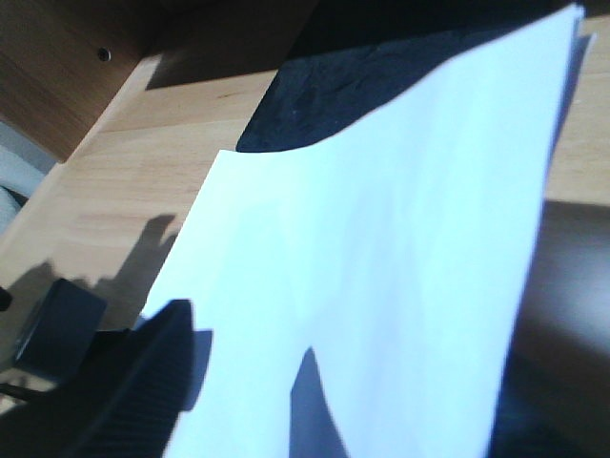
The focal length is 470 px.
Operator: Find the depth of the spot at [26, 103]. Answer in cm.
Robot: 43.7 centimeters
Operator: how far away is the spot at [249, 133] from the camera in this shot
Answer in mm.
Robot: 309 millimeters
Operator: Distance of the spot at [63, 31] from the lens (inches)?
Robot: 17.9 inches
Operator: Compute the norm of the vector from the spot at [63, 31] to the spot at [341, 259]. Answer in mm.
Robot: 408 millimeters
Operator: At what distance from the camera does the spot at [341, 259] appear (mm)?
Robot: 198 millimeters
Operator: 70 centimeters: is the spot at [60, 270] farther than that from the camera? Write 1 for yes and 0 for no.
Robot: 0
